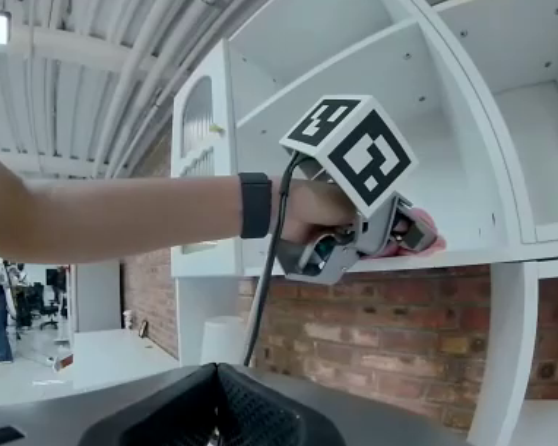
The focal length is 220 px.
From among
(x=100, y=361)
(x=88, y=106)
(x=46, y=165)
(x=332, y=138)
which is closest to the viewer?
(x=332, y=138)

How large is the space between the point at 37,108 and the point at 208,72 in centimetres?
236.1

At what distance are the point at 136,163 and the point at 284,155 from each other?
229.3cm

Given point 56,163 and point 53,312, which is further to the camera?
point 53,312

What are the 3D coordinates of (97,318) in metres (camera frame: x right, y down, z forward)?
(-1.891, 0.978, 1.678)

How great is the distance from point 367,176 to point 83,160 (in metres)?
3.619

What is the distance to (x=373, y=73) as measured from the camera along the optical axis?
1.179 ft

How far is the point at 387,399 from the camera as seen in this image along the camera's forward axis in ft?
1.480

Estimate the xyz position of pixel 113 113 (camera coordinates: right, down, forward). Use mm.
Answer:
(-1249, -943, 1393)

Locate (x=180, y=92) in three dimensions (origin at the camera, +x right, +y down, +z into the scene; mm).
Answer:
(-317, -470, 685)

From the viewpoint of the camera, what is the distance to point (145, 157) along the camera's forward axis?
1.969 meters

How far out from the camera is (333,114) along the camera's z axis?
0.172 meters

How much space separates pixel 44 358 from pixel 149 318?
2724 millimetres

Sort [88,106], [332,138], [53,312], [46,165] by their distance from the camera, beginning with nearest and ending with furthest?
[332,138]
[88,106]
[46,165]
[53,312]

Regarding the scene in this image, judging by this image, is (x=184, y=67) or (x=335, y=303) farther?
(x=184, y=67)

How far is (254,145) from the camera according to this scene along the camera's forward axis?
52.3 cm

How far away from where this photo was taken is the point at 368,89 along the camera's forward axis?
1.308ft

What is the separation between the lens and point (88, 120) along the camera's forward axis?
1.749 meters

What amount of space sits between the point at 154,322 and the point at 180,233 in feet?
5.495

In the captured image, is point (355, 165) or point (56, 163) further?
point (56, 163)

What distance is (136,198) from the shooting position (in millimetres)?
152

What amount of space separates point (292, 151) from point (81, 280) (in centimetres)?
257.6

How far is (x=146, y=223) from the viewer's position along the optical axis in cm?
15.6
